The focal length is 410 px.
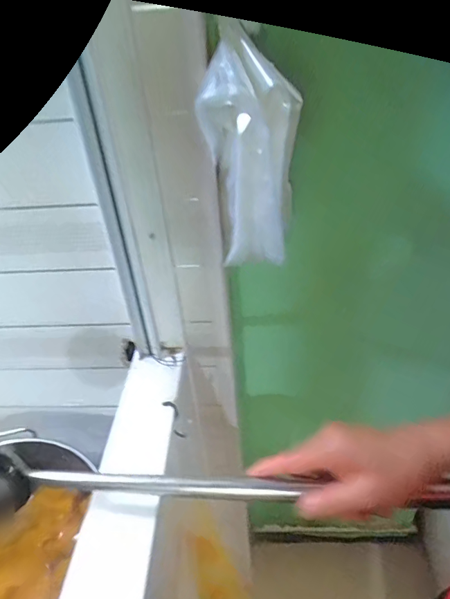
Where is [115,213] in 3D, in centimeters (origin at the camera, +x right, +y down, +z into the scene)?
(-13.4, -10.6, 49.7)

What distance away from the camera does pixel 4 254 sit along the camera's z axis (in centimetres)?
60.8

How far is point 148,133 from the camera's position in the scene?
1.495ft

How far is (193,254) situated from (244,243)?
0.076 metres

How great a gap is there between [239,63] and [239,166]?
0.340 ft

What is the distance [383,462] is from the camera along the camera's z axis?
0.307 meters

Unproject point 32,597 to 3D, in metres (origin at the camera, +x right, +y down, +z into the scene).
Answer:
(-0.308, 0.477, 0.650)

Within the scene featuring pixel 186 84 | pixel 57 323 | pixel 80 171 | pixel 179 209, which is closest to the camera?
pixel 186 84

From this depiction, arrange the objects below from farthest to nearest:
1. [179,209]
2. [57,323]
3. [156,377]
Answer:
[57,323], [156,377], [179,209]

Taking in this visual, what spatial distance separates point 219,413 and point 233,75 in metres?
0.558

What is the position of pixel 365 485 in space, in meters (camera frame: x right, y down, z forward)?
(0.109, 0.144, 0.313)

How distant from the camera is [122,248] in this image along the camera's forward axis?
0.523m

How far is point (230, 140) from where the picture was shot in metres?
0.456

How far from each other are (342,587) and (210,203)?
132.1 cm

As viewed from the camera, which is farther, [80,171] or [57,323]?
[57,323]

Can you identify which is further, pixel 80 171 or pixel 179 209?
pixel 179 209

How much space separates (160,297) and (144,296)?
0.101ft

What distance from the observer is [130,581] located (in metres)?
0.382

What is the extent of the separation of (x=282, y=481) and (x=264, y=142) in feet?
1.101

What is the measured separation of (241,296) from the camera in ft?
2.612

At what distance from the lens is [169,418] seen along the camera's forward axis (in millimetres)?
535

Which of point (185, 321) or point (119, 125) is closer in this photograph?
point (119, 125)

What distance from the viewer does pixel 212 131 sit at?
0.453 m
